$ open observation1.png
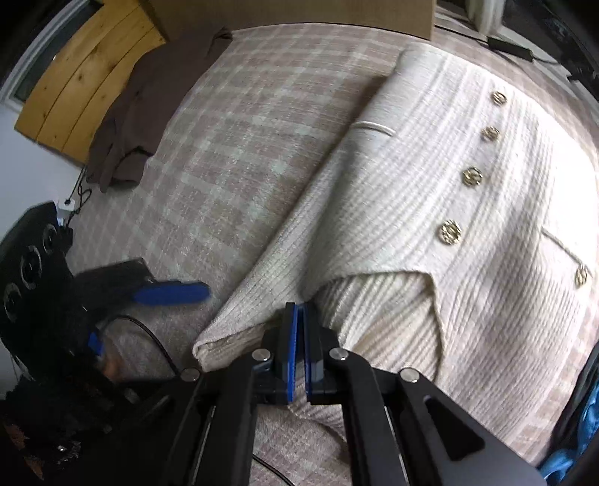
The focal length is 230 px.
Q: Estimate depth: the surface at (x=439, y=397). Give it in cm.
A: 4.9 cm
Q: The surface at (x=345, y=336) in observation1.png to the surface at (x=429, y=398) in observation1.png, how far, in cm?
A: 4.9 cm
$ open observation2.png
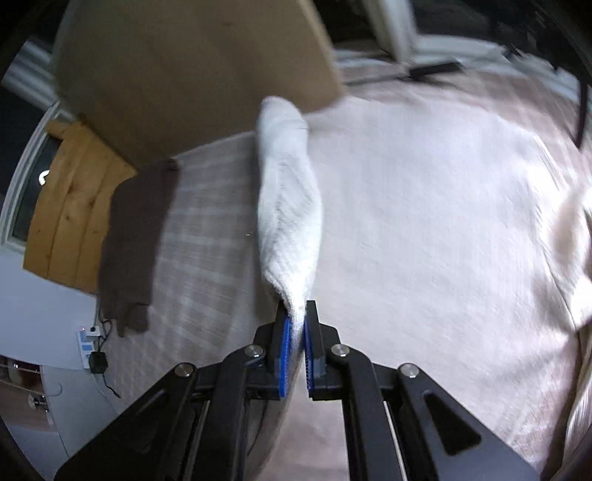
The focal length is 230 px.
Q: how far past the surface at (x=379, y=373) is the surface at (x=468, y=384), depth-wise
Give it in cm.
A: 3.8 cm
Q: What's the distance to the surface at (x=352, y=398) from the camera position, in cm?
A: 5.1 cm
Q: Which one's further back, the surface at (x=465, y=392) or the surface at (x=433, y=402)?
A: The surface at (x=465, y=392)
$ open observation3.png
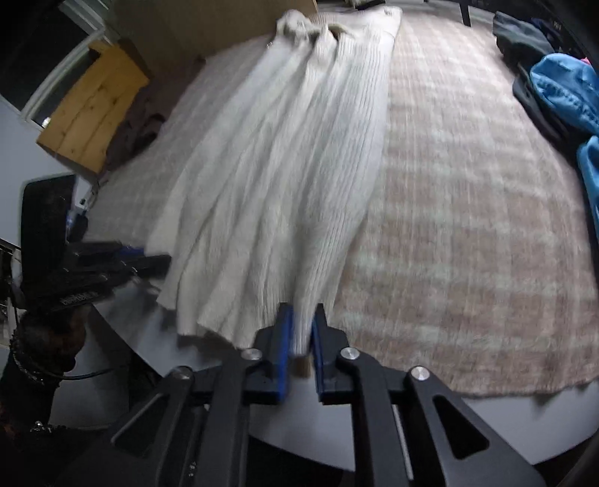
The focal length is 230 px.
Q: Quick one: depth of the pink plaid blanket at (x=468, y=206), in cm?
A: 12.4 cm
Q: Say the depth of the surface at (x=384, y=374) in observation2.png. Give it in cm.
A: 6.3 cm
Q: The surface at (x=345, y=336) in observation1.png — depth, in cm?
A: 9.5 cm
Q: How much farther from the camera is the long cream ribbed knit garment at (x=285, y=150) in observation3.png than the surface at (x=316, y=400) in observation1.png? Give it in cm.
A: 11.1 cm
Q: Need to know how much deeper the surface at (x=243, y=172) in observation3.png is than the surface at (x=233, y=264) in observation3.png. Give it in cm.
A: 3.1 cm
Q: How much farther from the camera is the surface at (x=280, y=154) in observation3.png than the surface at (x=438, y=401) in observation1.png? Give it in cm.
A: 12.5 cm
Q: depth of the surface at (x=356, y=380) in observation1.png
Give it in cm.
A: 6.1 cm
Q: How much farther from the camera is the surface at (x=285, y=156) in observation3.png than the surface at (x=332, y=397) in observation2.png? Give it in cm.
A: 11.0 cm
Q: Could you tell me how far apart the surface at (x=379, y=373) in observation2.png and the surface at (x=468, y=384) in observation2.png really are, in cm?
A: 11.5 cm
